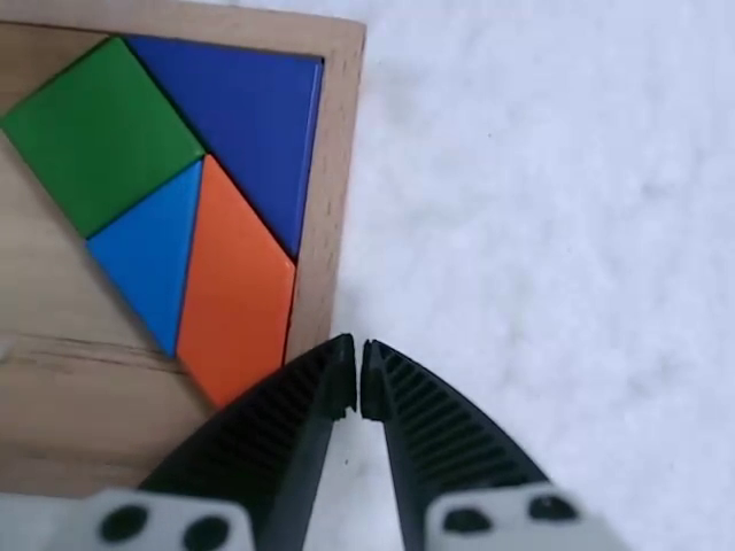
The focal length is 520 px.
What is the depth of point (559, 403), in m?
0.139
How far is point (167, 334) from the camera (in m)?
0.130
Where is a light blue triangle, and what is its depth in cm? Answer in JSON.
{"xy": [144, 258], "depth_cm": 13.1}
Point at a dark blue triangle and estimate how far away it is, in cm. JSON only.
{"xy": [247, 125], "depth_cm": 13.3}
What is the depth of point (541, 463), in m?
0.139
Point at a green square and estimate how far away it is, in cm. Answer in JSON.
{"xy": [98, 132], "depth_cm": 13.2}
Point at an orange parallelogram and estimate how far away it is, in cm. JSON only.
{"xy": [236, 300], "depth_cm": 13.1}
